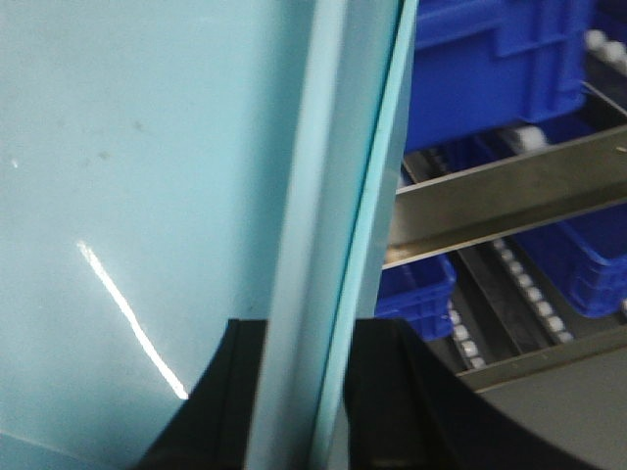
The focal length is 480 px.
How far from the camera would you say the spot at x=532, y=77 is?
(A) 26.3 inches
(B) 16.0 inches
B
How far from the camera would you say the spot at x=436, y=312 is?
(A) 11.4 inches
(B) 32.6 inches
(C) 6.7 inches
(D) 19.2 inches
B
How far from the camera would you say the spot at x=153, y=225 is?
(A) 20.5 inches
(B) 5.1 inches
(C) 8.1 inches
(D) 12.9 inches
C
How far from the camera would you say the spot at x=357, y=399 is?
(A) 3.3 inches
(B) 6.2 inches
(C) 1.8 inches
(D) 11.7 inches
A
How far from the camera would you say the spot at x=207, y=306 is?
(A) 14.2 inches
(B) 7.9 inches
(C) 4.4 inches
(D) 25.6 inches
B
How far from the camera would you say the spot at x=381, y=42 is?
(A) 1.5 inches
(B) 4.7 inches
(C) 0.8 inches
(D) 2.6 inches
B
